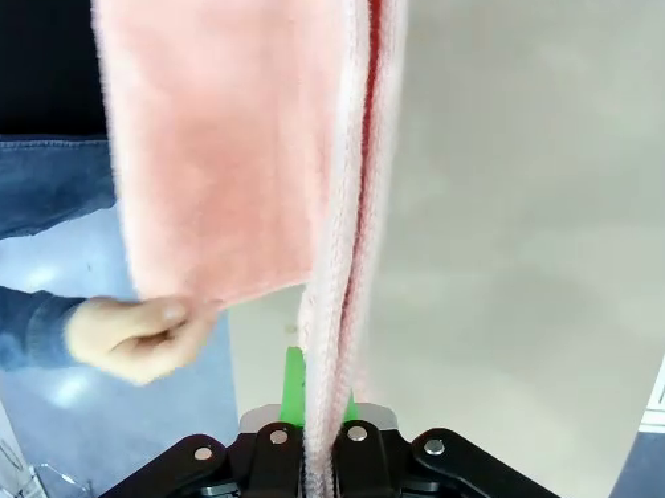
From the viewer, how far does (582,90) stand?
1.449 ft

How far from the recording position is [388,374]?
2.037 ft

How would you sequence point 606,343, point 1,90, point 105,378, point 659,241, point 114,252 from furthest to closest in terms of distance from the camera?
point 105,378 > point 114,252 > point 606,343 > point 659,241 > point 1,90

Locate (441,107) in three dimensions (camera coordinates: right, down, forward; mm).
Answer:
(119, -153, 499)

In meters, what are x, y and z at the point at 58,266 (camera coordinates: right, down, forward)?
(-1.368, 0.091, 2.137)

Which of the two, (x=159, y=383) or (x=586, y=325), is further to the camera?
(x=159, y=383)

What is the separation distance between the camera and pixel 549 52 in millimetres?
442

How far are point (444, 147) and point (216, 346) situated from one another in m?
1.587

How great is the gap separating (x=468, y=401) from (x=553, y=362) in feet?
0.408

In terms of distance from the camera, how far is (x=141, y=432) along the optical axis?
2294mm

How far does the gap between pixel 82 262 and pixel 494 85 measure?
2.098 meters

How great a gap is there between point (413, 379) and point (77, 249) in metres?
1.950

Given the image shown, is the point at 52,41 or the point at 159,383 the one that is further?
the point at 159,383

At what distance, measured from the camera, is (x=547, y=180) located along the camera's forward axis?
1.585 ft

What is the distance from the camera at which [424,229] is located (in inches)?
21.56

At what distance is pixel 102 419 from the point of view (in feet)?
7.882

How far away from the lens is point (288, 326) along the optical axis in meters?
0.652

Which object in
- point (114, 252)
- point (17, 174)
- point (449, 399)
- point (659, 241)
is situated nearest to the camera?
point (17, 174)

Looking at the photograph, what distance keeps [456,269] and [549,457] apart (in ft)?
1.016

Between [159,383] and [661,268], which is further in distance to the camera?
[159,383]

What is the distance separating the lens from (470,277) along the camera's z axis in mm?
546

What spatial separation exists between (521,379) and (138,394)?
2.108 meters

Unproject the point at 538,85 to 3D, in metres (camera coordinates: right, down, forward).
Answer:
(0.218, -0.172, 0.456)
